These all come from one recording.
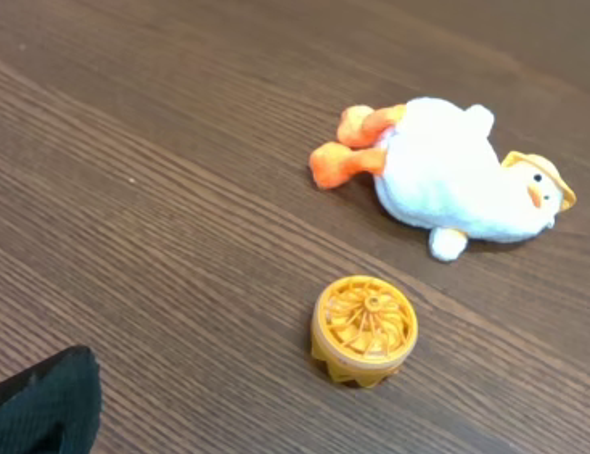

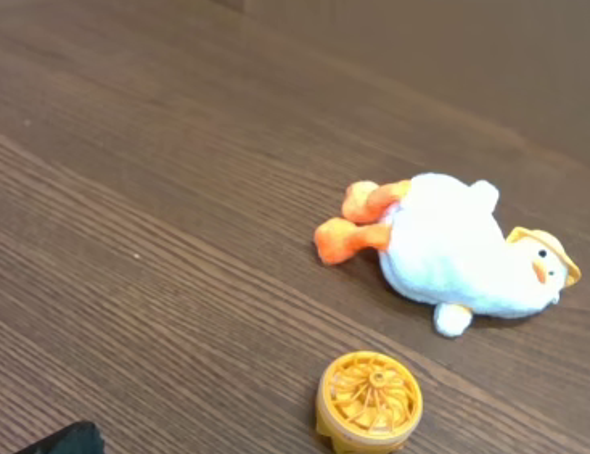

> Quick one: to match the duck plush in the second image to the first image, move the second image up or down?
up
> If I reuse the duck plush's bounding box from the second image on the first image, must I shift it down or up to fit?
up
